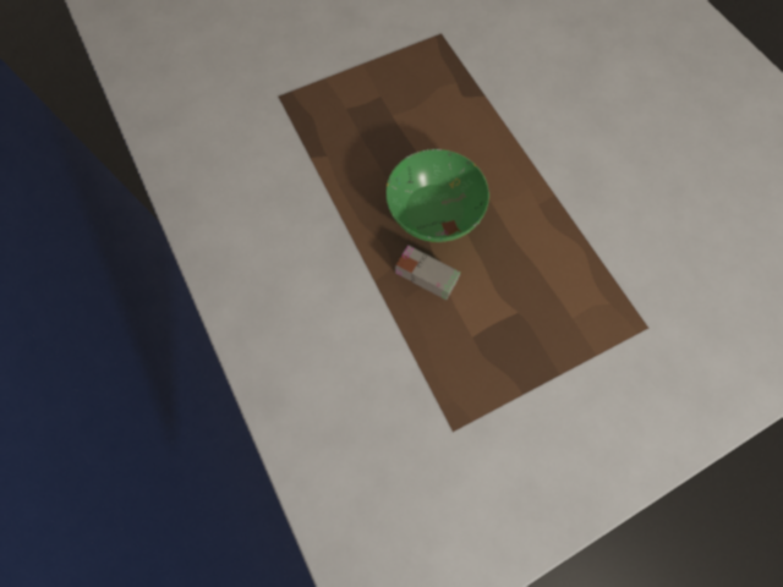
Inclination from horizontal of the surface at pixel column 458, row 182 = 48°
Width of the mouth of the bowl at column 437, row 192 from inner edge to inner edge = 12.4 centimeters
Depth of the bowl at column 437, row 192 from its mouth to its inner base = 4.2 centimeters
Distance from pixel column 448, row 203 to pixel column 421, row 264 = 10.8 centimeters
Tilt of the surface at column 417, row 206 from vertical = 90°
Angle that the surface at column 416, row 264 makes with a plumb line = 90°
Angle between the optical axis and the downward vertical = 20°
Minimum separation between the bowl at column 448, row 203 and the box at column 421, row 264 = 1.3 centimeters
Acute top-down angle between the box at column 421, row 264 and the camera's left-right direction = 30°
